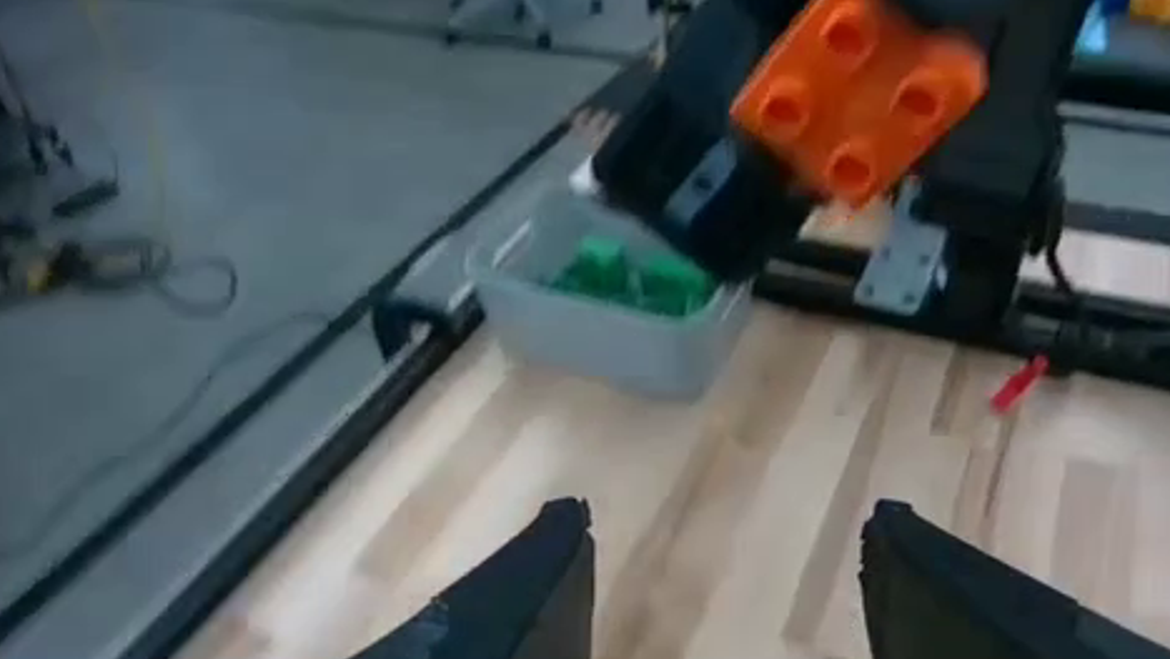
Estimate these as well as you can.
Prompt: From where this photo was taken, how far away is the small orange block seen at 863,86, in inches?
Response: 5.5 in or so.

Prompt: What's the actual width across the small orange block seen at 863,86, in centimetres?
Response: I'd estimate 3.2 cm.

